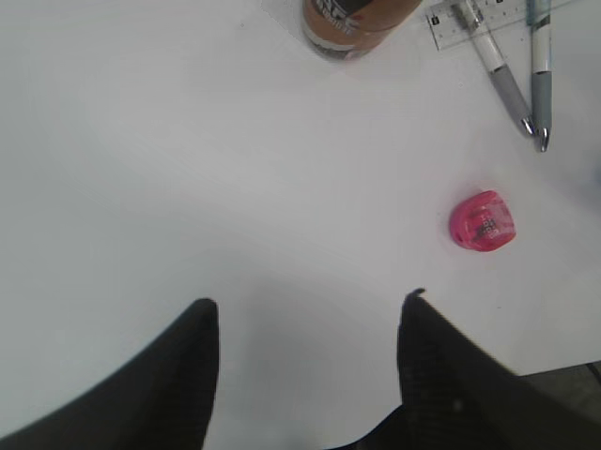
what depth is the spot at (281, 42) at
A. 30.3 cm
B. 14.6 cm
A
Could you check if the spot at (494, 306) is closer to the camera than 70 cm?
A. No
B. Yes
B
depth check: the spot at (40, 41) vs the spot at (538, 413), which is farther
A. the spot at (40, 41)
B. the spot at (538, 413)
A
